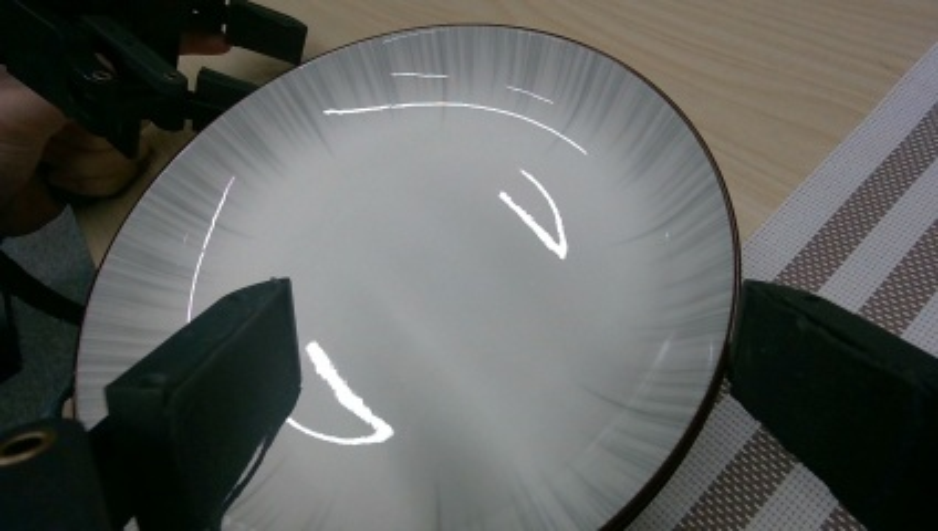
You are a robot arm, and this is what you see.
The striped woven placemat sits 155 millimeters from the camera.
